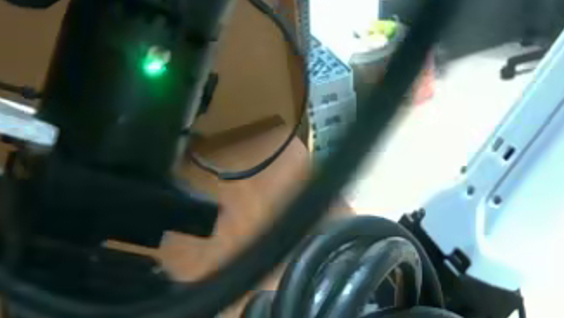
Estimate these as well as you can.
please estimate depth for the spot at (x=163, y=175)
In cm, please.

~20 centimetres.

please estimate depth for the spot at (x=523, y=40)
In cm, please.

~280 centimetres.

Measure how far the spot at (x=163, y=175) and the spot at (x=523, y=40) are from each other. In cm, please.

~293 centimetres.

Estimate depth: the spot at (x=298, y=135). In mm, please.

~829 millimetres.

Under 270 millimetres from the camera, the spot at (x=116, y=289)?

Yes.

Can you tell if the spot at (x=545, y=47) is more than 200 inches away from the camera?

No.

